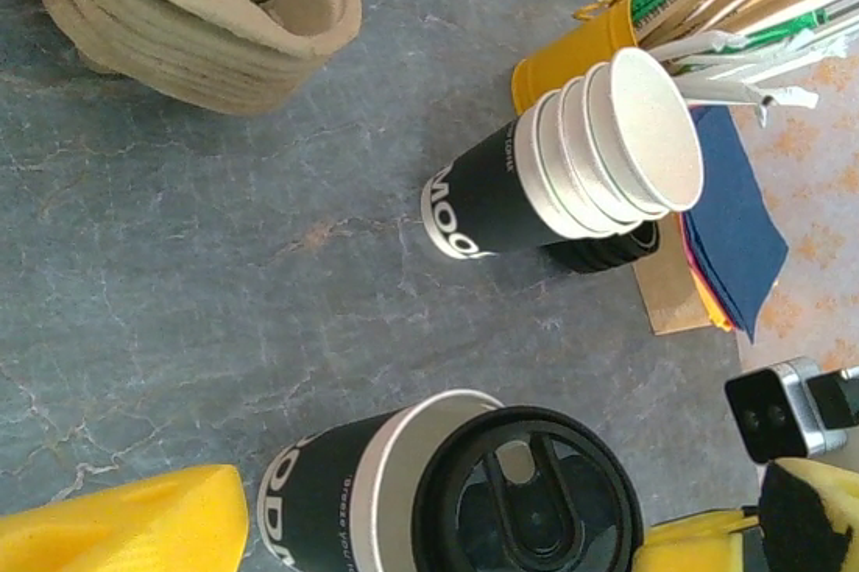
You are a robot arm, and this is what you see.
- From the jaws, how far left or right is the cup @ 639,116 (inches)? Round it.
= 3 to the right
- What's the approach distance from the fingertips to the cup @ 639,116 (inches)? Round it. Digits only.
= 10
